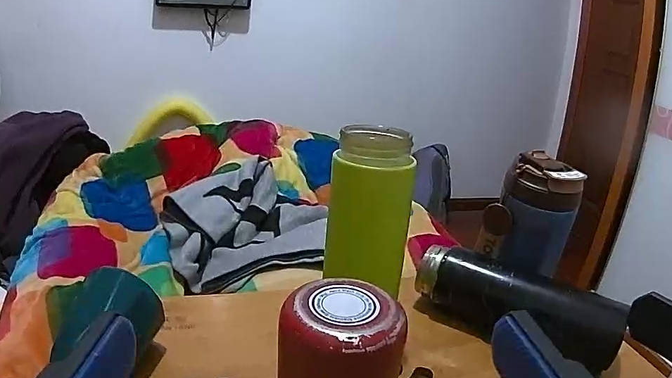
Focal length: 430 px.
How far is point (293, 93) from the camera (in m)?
1.949
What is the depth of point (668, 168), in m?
1.138
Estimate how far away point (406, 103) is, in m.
2.113
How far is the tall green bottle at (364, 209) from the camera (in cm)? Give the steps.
Physical span ≈ 5.9 cm
Endpoints: (329, 205), (409, 215)
Apparent span = √((409 − 329)² + (215 − 205)²) = 81 px
Depth = focal length × physical span / apparent span = 430 × 5.9 / 81 = 31.3 cm
